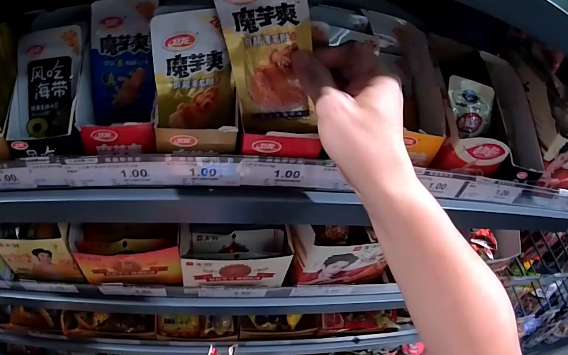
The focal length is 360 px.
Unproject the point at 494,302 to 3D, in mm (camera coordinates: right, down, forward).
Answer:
(182, 94, 253)

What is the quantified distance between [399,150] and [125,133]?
231mm

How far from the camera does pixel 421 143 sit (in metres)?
0.367

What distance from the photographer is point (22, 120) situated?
0.921 ft

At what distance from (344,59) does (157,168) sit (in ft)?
0.615

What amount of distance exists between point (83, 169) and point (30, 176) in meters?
0.059

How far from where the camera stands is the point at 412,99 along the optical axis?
1.376 ft

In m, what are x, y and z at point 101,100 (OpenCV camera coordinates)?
(-0.181, -0.085, 0.329)

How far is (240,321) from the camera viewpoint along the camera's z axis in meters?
0.712

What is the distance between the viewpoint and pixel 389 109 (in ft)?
0.823

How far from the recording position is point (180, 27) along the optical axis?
0.258 m

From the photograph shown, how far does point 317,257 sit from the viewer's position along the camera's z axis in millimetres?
478

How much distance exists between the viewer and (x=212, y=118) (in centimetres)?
33.5

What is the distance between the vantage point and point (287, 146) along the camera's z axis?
321 millimetres

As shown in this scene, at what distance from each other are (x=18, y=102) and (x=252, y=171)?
0.241m

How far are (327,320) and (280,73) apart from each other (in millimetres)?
585

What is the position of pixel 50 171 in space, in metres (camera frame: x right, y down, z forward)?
(-0.215, -0.014, 0.286)
